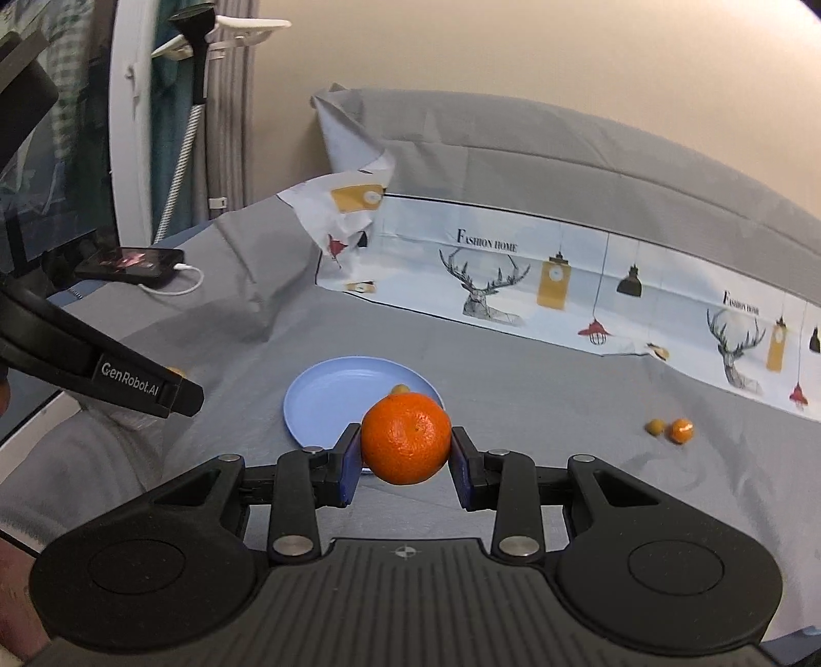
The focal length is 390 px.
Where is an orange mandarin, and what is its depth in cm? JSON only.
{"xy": [406, 444], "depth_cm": 12.3}
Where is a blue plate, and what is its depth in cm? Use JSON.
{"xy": [329, 400], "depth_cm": 47.3}
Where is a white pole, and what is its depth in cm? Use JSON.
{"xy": [129, 118], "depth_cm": 75.2}
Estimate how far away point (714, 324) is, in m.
0.633
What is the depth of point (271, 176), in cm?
105.2
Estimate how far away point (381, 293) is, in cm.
73.9
